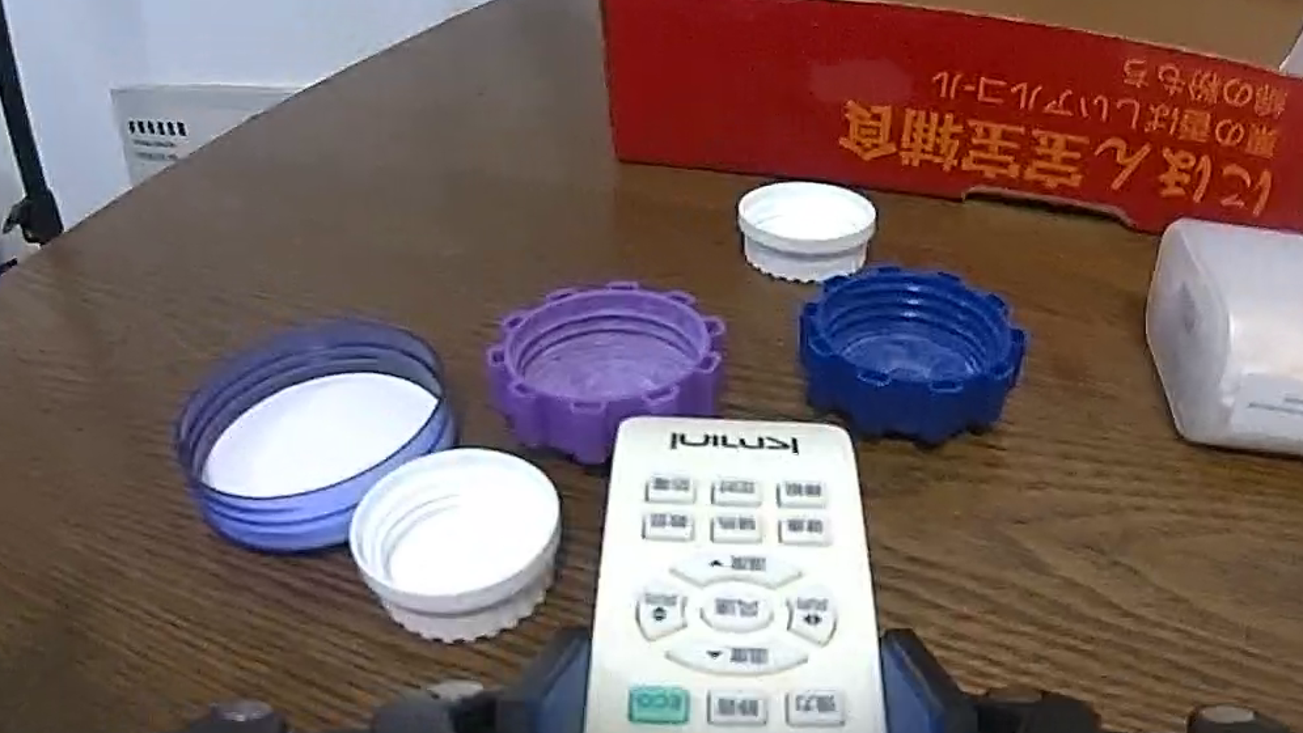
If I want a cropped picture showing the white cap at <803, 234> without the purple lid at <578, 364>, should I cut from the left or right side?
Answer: Left
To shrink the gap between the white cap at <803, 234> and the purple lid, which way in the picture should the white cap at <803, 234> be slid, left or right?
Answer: Left
